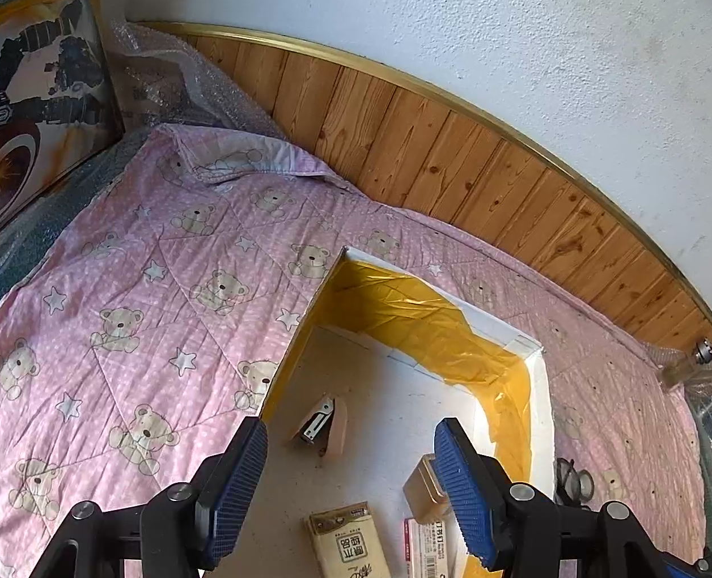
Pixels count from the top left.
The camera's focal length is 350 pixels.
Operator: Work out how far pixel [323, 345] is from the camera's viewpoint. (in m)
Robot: roughly 0.371 metres
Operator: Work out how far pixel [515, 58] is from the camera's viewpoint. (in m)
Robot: roughly 0.403 metres
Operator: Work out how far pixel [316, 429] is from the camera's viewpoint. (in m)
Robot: roughly 0.287 metres
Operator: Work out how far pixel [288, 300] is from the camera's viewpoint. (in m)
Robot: roughly 0.402 metres
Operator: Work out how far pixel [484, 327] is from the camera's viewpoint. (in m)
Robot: roughly 0.323 metres
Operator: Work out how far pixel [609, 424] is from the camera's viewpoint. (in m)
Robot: roughly 0.450 metres
